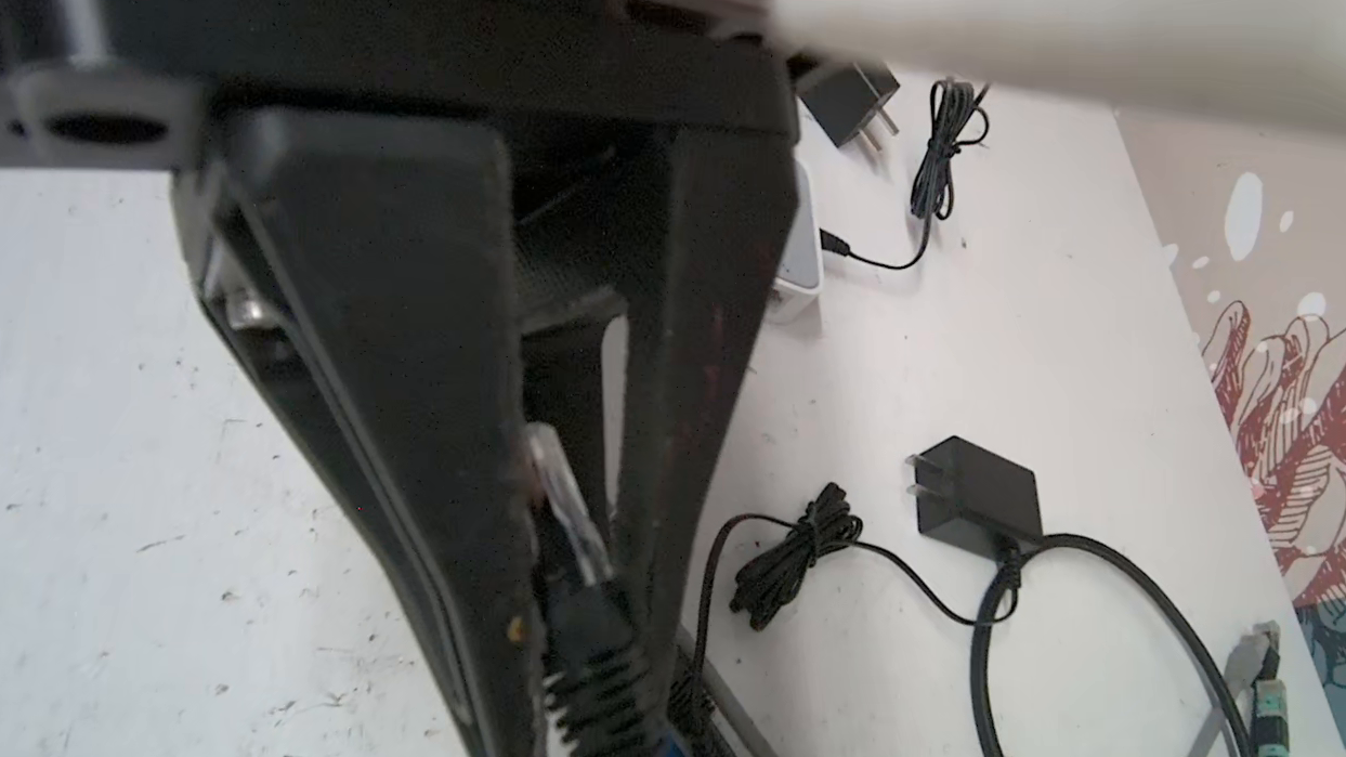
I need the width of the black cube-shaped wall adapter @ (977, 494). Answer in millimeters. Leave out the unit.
40
